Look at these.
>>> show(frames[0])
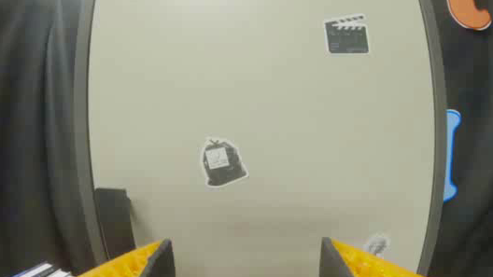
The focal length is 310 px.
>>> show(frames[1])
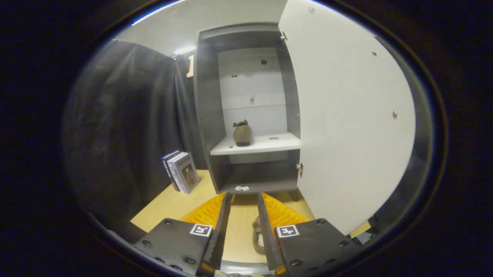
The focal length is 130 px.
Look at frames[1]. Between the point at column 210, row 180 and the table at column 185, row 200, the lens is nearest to the table at column 185, row 200.
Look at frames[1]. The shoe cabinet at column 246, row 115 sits 67 cm from the camera.
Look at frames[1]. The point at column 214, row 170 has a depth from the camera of 48 cm.
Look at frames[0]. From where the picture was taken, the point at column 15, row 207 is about 67 cm away.
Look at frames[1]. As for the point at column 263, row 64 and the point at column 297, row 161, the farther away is the point at column 263, row 64.
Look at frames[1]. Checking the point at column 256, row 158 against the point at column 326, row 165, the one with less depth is the point at column 326, row 165.
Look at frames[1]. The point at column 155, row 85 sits 66 cm from the camera.
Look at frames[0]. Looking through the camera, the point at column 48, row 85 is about 86 cm away.
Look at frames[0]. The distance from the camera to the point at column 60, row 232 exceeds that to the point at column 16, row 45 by 16 cm.
